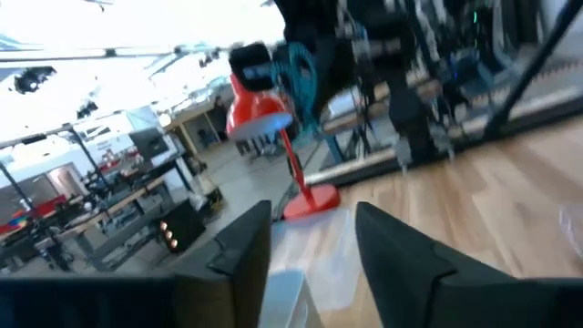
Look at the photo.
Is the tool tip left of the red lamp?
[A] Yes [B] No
B

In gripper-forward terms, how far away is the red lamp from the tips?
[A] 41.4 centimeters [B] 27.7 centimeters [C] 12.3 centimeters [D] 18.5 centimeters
A

